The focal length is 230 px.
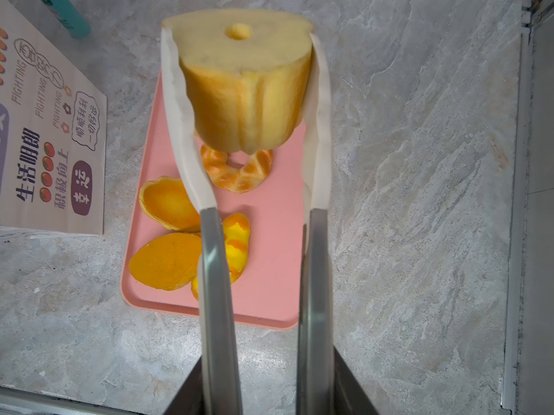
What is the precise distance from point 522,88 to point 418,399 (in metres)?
0.488

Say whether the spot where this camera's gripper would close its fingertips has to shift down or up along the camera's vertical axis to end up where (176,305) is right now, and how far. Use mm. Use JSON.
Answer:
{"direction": "down", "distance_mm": 77}

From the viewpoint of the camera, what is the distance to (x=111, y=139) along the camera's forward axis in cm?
36.9

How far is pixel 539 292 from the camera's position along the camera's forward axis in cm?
37.4

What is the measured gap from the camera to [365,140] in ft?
1.253

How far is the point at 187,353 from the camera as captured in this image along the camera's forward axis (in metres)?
0.319

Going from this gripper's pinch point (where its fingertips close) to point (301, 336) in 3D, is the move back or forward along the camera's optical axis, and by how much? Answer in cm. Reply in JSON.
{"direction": "back", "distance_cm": 2.5}

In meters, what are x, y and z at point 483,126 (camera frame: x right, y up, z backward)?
(0.327, 0.119, -0.393)

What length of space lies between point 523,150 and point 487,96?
97 mm

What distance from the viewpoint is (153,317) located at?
327 millimetres

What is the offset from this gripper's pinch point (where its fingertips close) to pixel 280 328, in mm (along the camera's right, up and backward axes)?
(9, -103, -229)

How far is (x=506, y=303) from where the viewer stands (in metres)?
0.348

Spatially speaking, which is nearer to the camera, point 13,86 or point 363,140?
point 13,86

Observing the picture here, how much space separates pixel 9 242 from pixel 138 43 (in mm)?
355

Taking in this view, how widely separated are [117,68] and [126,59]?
0.021m

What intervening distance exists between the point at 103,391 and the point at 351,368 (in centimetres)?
35.5

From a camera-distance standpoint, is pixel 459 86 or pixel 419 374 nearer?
pixel 419 374

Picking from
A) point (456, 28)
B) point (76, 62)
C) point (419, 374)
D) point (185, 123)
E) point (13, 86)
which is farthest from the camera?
point (456, 28)

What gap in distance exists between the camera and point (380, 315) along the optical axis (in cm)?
33.8

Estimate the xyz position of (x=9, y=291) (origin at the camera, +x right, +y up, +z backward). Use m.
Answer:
(-0.399, -0.115, -0.326)

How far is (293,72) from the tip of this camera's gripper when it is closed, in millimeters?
108

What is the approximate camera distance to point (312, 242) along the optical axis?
73 millimetres

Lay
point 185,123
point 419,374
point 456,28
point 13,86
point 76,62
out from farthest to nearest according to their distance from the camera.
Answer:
1. point 456,28
2. point 76,62
3. point 419,374
4. point 13,86
5. point 185,123

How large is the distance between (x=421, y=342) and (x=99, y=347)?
0.468 metres

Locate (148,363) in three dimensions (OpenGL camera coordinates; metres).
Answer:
(-0.184, -0.209, -0.316)

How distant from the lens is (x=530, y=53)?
0.433 meters
